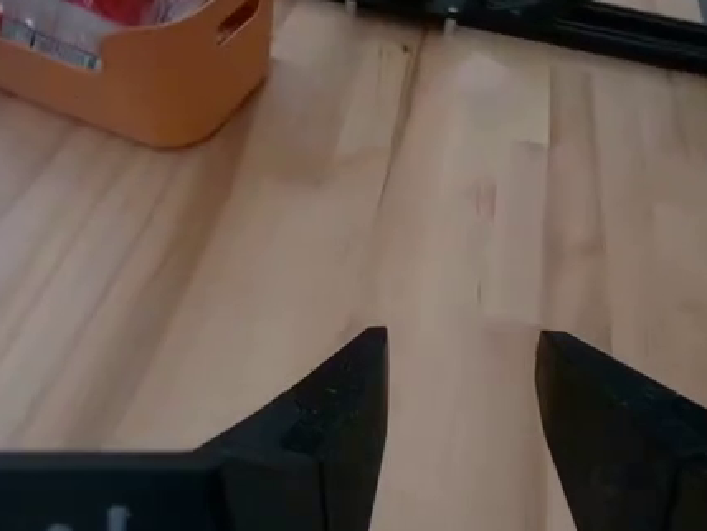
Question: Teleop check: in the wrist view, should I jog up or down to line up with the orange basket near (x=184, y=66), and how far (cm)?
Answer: 5.7 centimetres up.

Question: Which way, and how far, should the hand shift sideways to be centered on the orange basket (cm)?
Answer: My estimate is 17.3 centimetres left.

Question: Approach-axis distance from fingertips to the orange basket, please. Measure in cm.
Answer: About 29.0 centimetres.

